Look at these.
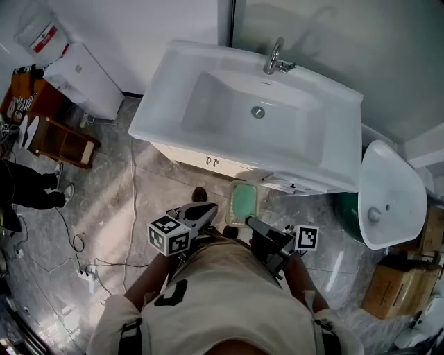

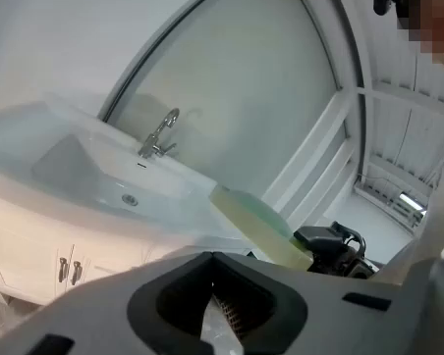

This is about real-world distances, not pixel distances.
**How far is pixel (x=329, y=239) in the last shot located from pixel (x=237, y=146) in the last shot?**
99.0 cm.

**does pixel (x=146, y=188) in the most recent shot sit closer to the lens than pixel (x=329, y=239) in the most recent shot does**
No.

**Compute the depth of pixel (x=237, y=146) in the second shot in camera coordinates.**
109.5 cm.

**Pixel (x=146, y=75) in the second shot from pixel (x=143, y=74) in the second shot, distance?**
1.8 cm.

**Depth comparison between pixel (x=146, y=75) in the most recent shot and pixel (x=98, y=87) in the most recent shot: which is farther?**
Pixel (x=146, y=75) in the most recent shot.

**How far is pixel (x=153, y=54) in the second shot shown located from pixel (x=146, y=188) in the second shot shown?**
67.6 cm.

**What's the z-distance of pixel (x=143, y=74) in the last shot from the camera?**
60.3 cm.

